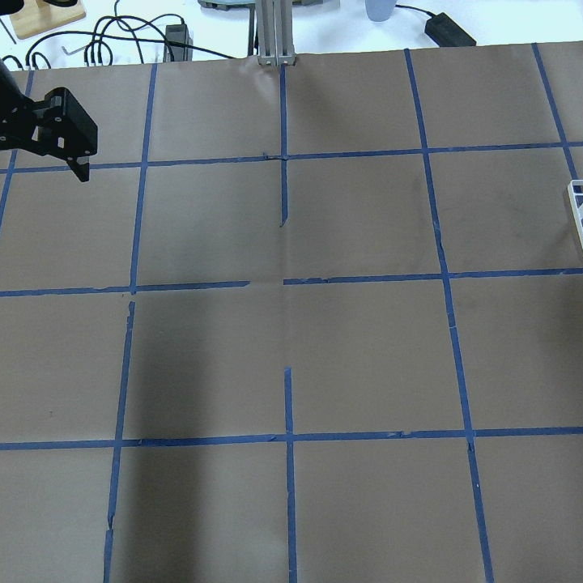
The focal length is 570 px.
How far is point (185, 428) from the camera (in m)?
0.80
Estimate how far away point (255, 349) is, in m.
0.84
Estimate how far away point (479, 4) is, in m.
1.22
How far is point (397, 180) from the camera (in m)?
0.95
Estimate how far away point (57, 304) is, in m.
0.89
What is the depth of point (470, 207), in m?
0.92
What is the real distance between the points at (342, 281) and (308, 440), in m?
0.25
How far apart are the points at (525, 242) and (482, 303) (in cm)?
13.0
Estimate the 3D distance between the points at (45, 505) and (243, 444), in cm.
27.9
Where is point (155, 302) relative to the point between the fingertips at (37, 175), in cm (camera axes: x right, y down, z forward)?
4.1, 12.9, 33.9
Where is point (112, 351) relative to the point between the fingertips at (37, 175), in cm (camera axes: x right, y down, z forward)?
-1.8, 20.1, 31.2
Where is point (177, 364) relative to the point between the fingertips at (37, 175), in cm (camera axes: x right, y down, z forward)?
8.4, 22.0, 29.5
